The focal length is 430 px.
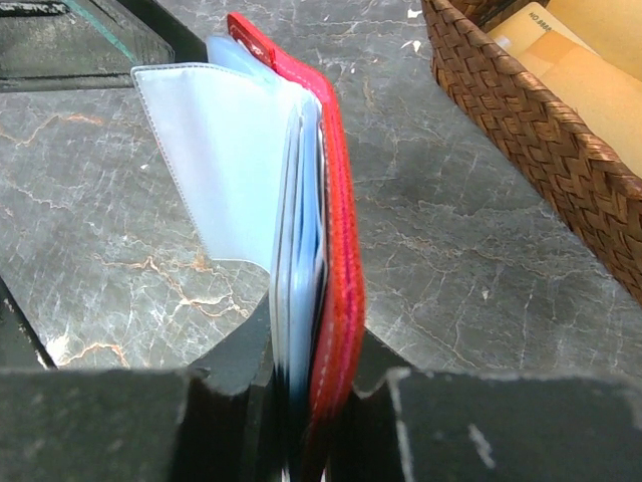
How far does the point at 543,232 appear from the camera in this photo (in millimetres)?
214

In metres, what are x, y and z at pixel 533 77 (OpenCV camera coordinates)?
(0.076, -0.058, 0.156)

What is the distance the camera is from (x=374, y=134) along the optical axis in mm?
266

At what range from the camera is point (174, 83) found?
12.5 cm

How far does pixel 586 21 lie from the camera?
21.5 centimetres

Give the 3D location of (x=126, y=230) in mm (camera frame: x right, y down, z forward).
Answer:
(-150, -8, 329)

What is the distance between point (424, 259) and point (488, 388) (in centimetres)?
20.4

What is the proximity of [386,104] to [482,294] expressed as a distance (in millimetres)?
128

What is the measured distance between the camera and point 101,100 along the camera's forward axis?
1.268 ft

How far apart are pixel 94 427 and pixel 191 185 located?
0.404ft

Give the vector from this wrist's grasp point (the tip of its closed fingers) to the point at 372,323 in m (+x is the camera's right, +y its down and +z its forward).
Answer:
(0.034, 0.027, 0.085)

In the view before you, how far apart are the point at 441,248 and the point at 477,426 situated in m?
0.206

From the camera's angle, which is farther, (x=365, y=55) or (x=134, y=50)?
(x=365, y=55)

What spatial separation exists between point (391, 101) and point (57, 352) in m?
0.304

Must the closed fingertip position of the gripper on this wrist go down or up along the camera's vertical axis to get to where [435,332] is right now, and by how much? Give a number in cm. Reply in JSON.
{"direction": "down", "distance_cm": 2.9}

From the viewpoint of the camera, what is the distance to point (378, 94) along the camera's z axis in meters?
0.272

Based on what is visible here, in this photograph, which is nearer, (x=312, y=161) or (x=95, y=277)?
(x=312, y=161)

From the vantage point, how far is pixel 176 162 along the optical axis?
14.2cm

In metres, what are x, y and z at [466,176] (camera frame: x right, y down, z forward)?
(0.079, -0.035, 0.237)

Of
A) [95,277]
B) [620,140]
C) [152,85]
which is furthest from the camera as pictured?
[95,277]

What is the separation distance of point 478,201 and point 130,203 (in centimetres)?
25.5

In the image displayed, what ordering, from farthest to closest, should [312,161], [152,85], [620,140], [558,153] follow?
[620,140] → [558,153] → [152,85] → [312,161]

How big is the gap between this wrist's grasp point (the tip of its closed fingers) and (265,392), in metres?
0.080

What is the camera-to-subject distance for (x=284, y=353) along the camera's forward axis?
78 millimetres

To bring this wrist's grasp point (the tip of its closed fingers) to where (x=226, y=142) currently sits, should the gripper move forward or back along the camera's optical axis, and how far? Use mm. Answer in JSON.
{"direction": "back", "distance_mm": 20}

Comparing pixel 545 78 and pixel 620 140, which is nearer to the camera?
pixel 620 140

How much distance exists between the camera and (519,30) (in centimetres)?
23.2
